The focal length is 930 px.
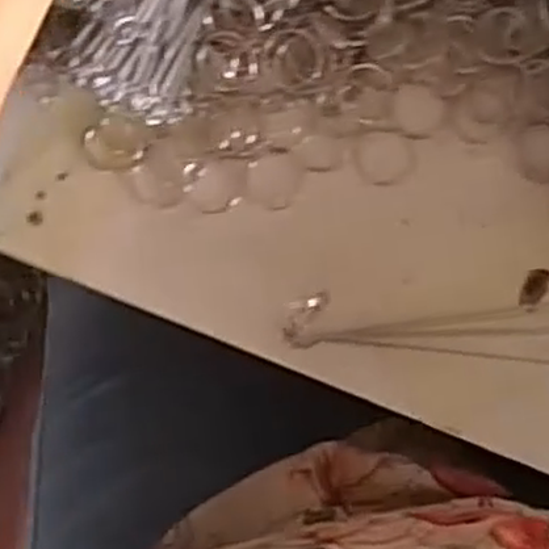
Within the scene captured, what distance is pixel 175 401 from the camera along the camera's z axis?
0.505 metres

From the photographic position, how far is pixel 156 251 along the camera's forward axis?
385 millimetres

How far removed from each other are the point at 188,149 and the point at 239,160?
0.072 ft

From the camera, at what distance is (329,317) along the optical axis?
382 mm

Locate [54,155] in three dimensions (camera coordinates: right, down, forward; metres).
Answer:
(-0.093, -0.051, 0.391)

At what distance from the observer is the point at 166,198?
385mm

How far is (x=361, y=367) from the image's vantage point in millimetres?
382

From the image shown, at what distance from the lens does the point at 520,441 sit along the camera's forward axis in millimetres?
376

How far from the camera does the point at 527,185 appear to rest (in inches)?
14.96

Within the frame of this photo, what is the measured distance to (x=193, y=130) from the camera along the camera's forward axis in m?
0.384

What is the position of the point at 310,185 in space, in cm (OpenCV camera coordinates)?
(1.5, -3.8, 38.6)

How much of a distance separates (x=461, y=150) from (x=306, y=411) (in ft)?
0.587

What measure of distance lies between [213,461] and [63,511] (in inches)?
3.23

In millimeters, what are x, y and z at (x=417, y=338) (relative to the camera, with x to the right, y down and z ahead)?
(58, 25, 382)

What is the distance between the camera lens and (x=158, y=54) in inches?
14.50

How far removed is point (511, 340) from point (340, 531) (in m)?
0.109

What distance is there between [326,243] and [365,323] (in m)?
0.037
